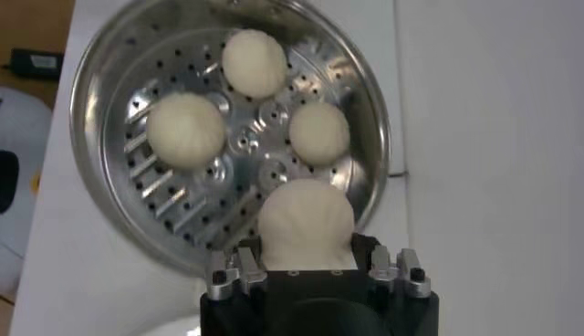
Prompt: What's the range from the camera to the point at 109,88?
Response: 11.5 in.

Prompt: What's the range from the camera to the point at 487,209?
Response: 17.2 in.

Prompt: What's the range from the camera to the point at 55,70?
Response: 42.0 in.

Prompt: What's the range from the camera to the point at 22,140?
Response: 32.3 in.

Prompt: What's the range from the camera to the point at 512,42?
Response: 16.6 in.

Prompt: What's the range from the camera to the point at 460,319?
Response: 18.2 in.

